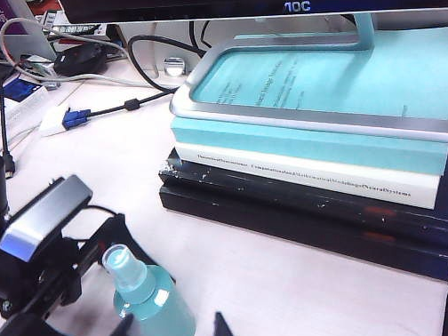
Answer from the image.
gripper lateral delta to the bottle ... 46 mm left
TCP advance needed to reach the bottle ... 144 mm
